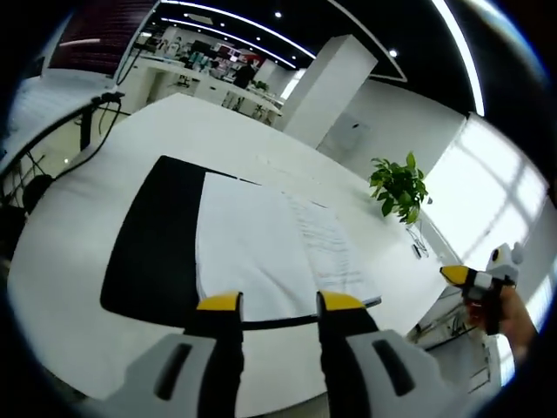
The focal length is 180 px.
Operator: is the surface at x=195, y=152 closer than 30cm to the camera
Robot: no
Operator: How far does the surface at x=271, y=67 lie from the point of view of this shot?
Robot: It's roughly 558.9cm from the lens.
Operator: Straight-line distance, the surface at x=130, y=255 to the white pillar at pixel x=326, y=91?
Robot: approx 309.0cm
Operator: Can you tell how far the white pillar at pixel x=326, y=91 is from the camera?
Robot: Around 241.5cm.
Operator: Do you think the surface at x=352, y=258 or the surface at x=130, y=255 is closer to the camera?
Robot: The surface at x=130, y=255 sits closer.
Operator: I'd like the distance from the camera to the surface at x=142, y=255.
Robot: 16.9cm from the camera.
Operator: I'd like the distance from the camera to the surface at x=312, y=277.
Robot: 28.4cm or so.
